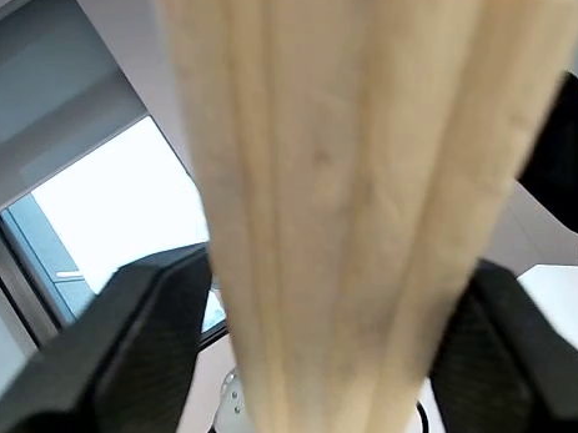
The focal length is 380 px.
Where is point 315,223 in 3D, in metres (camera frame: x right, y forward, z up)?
(0.004, 0.061, -0.001)

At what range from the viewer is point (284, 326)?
0.073m

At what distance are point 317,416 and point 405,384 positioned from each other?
0.070 ft

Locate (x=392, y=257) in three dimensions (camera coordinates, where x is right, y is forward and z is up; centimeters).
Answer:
(1.7, 6.3, -0.7)

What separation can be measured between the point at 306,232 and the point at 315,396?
0.041 m

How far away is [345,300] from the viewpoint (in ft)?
0.219

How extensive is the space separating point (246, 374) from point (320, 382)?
0.020 metres

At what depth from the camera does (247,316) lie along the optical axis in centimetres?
7.6

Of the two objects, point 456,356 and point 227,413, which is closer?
point 456,356

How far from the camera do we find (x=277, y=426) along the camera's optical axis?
91 millimetres

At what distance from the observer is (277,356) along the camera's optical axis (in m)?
0.077

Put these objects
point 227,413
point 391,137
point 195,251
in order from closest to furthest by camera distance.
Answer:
point 391,137 < point 195,251 < point 227,413

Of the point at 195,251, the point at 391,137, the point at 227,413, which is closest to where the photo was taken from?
the point at 391,137

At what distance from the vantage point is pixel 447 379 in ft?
0.232

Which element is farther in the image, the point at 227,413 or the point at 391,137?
the point at 227,413

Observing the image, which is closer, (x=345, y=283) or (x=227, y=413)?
(x=345, y=283)

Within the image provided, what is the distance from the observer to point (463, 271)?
0.065 m

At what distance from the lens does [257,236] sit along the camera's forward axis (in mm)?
65

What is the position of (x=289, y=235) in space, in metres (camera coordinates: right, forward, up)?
(0.000, 0.063, -0.003)

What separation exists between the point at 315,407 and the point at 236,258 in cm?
4.1

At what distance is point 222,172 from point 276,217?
11 millimetres

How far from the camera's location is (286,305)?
0.070 meters

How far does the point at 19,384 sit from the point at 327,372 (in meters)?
0.052
